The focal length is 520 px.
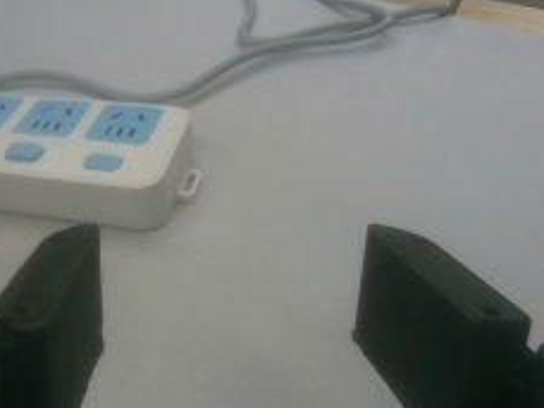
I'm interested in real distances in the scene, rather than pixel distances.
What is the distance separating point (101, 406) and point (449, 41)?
0.35 meters

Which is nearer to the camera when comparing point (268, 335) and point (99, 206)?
point (268, 335)

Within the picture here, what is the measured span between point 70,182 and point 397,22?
30.2cm

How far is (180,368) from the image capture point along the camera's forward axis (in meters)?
0.20

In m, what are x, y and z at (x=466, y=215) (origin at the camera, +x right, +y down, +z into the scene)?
(0.092, 0.006, 0.269)

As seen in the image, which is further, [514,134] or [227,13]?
[227,13]

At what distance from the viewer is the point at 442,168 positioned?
297 millimetres

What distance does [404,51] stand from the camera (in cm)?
39.4

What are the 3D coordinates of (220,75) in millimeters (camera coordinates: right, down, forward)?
(-36, -86, 352)

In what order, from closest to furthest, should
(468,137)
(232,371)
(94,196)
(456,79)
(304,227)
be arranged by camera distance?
(232,371), (94,196), (304,227), (468,137), (456,79)

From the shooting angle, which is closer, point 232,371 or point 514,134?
point 232,371

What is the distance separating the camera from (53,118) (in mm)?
267

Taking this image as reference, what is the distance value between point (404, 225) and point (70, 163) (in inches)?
6.44

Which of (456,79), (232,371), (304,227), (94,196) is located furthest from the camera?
(456,79)

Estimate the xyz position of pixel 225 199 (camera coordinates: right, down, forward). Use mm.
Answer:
(-25, -2, 269)

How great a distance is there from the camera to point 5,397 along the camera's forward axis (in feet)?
0.21

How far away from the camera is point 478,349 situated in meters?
0.07

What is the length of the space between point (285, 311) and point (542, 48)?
298 mm

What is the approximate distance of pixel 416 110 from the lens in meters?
0.34

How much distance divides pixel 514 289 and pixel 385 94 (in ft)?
0.52

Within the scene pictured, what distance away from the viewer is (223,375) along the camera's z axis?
0.20m

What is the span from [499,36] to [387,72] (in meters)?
0.10

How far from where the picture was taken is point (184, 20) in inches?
16.92
